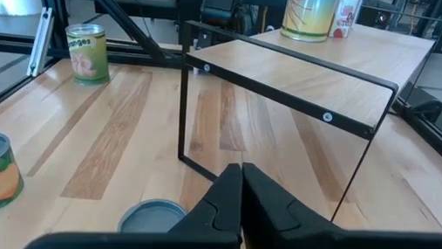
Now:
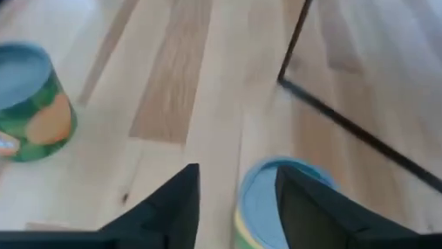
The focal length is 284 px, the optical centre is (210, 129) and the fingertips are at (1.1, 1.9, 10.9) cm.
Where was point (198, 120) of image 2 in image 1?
[114, 184]
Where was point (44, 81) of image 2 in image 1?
[2, 154]
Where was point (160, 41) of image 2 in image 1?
[99, 133]
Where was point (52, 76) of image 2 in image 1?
[9, 151]
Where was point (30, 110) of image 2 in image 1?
out of view
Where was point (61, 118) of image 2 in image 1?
[10, 181]
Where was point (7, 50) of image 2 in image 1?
out of view
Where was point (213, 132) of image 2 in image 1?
[123, 192]
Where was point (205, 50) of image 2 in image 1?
[130, 138]
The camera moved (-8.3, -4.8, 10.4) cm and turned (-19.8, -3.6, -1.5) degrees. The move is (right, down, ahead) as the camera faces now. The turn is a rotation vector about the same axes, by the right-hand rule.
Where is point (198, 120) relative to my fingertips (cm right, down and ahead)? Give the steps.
Match in image 1: (114, 184)
Lens distortion: small
With the camera's turn undone = (114, 184) rotated by (19.8, 3.6, 1.5) degrees = (134, 82)
Disparity in x = 134 - 198 = -64 px
Pixels from centre = 134 - 210 = -76 px
Depth = (focal length * move right - pixels from centre * move ahead) / disparity = (284 * (-8.3) - (-76) * 10.4) / (-64) = (-2357.2 - (-790.4)) / (-64) = -1566.8 / (-64) = 24.5 cm
Right of the camera = (x - centre x) * depth / focal length = (198 - 210) * 24.5 / 284 = -1.0 cm
Down from the camera = (y - centre y) * depth / focal length = (120 - 129) * 24.5 / 284 = -0.8 cm
From the fingertips = (right, down, depth) - fingertips = (-1.0, -0.8, 24.5) - (1.1, 1.9, 10.9) = (-2.1, -2.7, 13.6) cm
Between the fingers? no
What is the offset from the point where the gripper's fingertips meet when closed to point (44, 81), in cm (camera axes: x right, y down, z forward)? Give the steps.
Match in image 1: (2, 154)
Lens distortion: small
With the camera's turn undone = (2, 154) rotated by (19.8, 3.6, 1.5) degrees = (23, 50)
Disparity in y = 50 - 81 = -31 px
Pixels from centre = 50 - 129 = -79 px
Depth = (focal length * move down - pixels from centre * move ahead) / disparity = (284 * (-4.8) - (-79) * 10.4) / (-31) = (-1363.2 - (-821.6)) / (-31) = -541.6 / (-31) = 17.5 cm
Right of the camera = (x - centre x) * depth / focal length = (44 - 210) * 17.5 / 284 = -10.2 cm
Down from the camera = (y - centre y) * depth / focal length = (81 - 129) * 17.5 / 284 = -3.0 cm
From the fingertips = (right, down, depth) - fingertips = (-10.2, -3.0, 17.5) - (1.1, 1.9, 10.9) = (-11.3, -4.9, 6.6) cm
Between the fingers? no
